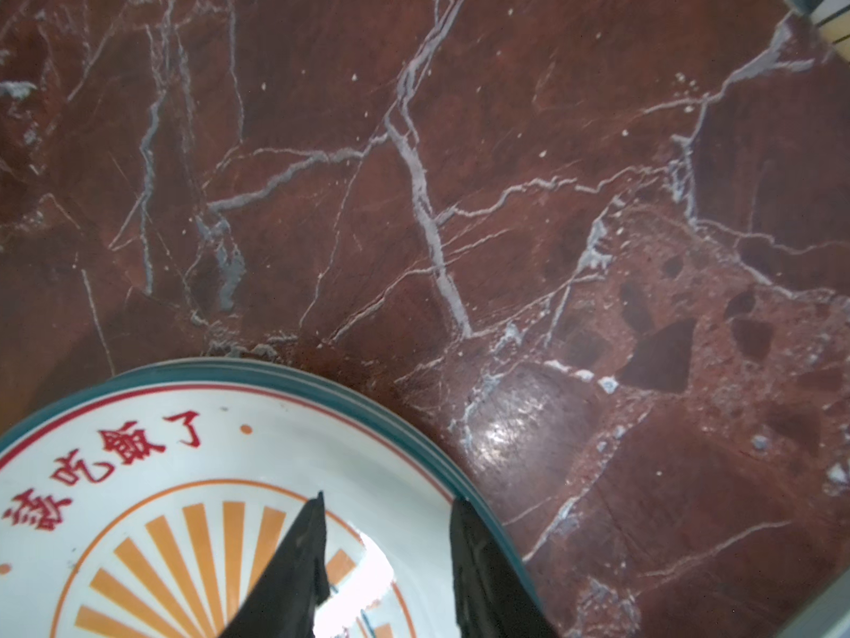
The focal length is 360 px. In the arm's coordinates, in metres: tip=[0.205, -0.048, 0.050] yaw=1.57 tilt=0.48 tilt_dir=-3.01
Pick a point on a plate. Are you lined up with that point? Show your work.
Plate: pixel (112, 526)
Where the gripper would land: (383, 492)
Gap right in the picture: about -0.090 m
Gap up in the picture: about -0.015 m
Picture right, in the arm's axes = (cos(yaw), sin(yaw)) = (cos(1.57), sin(1.57)) = (0.001, 1.000)
Picture up, in the arm's axes = (-sin(yaw), cos(yaw)) = (-1.000, 0.001)
Move = gap right * picture right + gap up * picture up = -0.090 * (0.001, 1.000) + (-0.015) * (-1.000, 0.001) = (0.015, -0.090) m
Goal = tip + move = (0.205, -0.048) + (0.015, -0.090) = (0.220, -0.138) m
Length of the move = sqrt(0.015^2 + (-0.090)^2) = 0.091 m
Lined up (within 0.02 m)? 0.091 >= 0.02, so no
